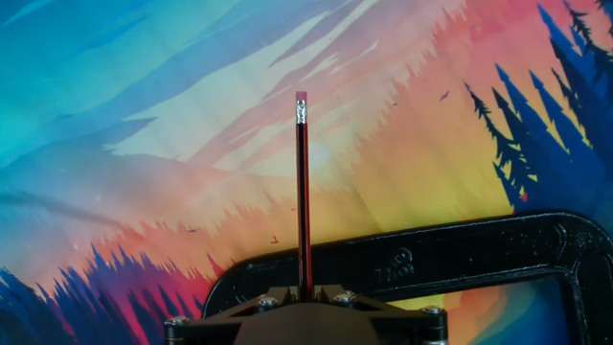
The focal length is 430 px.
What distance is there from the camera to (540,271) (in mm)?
306

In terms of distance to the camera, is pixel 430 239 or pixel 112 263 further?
pixel 112 263

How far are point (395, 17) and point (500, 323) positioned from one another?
0.23m

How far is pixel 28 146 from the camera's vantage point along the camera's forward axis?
32.6 centimetres

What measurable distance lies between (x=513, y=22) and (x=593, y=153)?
107mm

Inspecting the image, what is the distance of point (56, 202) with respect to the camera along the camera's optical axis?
1.077ft

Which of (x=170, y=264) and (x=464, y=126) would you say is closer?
(x=464, y=126)

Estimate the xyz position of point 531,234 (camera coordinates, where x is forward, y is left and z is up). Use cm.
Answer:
(30.5, -15.5, -3.9)

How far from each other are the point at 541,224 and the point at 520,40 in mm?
128

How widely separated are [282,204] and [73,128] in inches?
6.53

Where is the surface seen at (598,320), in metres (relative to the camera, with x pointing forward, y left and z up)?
(0.302, -0.202, -0.099)

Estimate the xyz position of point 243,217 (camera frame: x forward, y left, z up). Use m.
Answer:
(0.323, 0.050, -0.029)

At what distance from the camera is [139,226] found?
327 mm

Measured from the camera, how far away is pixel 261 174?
12.58 inches

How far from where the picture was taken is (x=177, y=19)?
12.36 inches

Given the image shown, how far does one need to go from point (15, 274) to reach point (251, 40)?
10.01 inches

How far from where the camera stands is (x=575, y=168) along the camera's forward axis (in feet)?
1.00

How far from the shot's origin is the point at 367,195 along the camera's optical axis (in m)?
0.32

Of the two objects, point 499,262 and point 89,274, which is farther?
point 89,274

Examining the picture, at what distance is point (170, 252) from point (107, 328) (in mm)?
78

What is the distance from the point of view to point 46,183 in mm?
328
